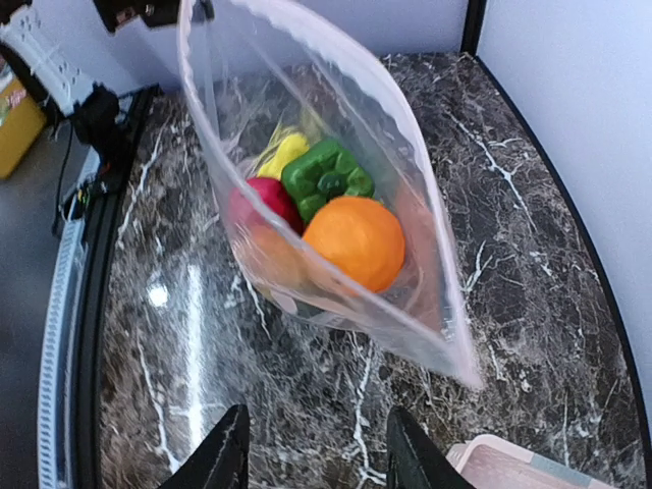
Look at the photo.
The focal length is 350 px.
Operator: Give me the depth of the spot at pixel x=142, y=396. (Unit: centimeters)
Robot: 37.1 centimeters.
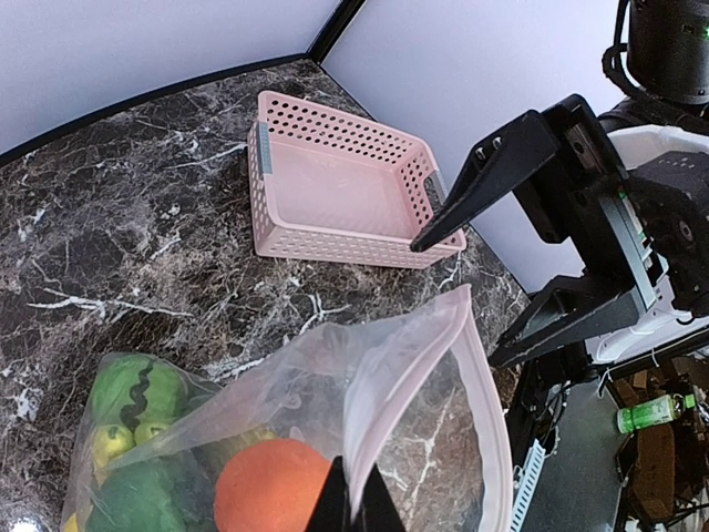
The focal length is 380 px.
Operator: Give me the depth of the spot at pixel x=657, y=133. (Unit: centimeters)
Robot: 14.0 centimeters.
